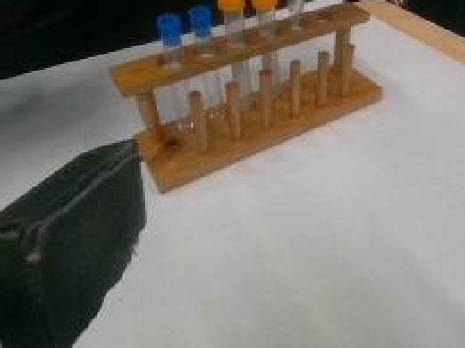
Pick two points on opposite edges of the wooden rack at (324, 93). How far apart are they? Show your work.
Real span ≈ 19.7 cm
Edge pixels: (146, 126), (353, 47)
Apparent span = sqrt((353 - 146)^2 + (126 - 47)^2) = 222 px
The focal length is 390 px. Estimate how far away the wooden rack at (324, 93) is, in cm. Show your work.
Distance = focal length * real span / apparent span = 390 * 19.7 / 222 = 34.6 cm
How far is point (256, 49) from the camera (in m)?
0.324
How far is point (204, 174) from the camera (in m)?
0.325
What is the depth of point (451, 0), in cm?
143.6
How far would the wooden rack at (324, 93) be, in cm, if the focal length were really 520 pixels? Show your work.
Distance = focal length * real span / apparent span = 520 * 19.7 / 222 = 46.1 cm
